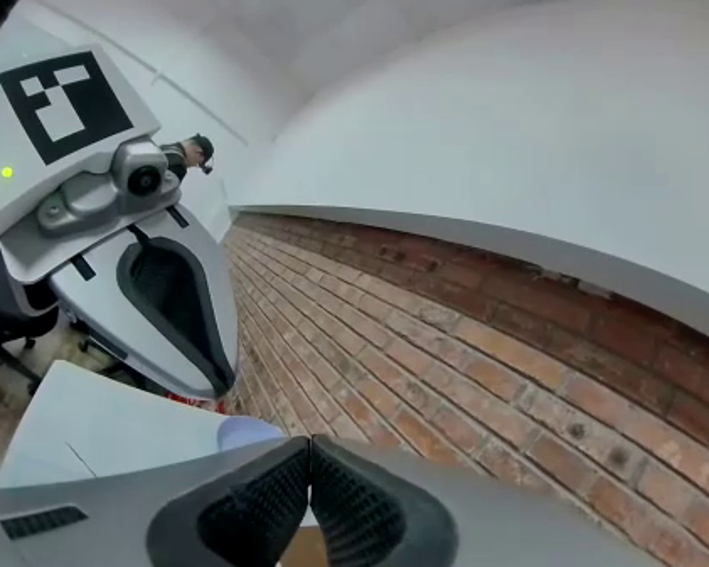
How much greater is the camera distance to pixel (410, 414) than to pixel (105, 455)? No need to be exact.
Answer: 311 millimetres
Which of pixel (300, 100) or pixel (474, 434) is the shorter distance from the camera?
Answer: pixel (474, 434)
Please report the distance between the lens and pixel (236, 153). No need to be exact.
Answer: 2825 millimetres
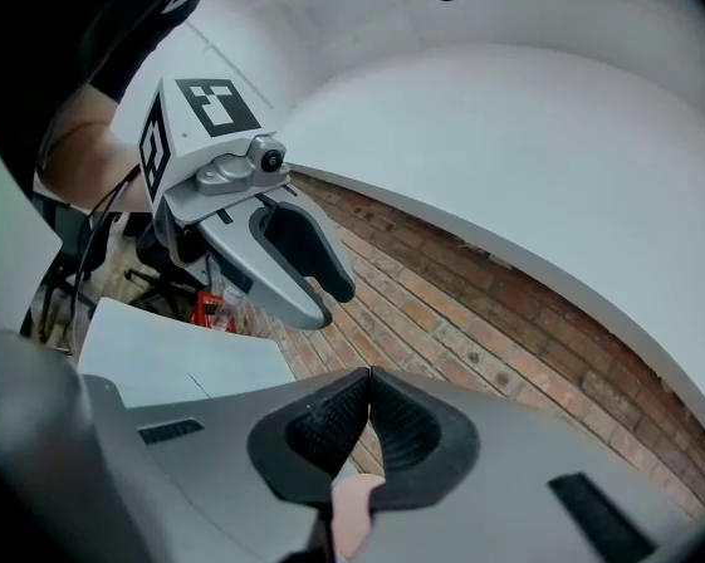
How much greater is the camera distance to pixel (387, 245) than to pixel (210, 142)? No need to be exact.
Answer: 595 millimetres
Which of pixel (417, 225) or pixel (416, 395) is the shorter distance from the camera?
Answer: pixel (416, 395)
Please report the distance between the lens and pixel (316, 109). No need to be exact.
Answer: 1501 millimetres
